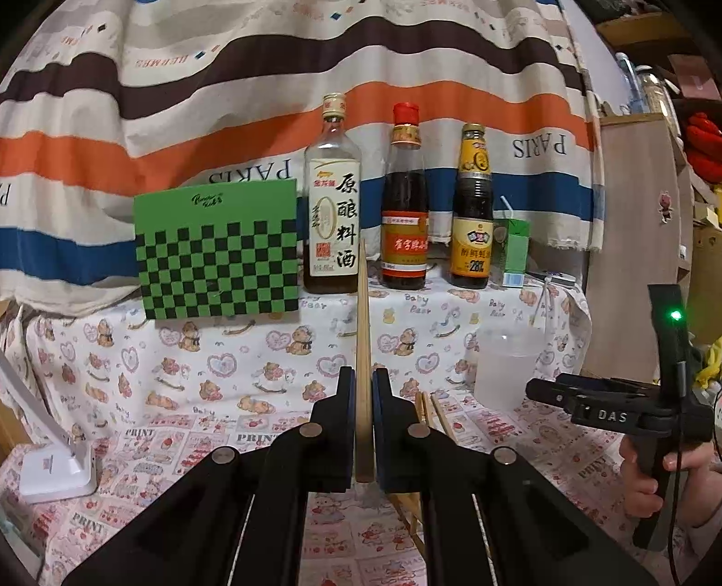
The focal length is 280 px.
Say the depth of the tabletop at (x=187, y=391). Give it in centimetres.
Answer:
28.4
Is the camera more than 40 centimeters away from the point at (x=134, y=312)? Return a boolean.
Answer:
false
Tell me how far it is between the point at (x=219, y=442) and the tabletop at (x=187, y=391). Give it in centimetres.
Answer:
7.7
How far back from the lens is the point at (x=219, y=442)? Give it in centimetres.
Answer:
25.7
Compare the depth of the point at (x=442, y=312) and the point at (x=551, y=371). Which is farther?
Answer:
point at (x=551, y=371)
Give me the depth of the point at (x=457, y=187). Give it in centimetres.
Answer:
36.5
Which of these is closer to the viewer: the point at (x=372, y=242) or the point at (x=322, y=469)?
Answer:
point at (x=322, y=469)
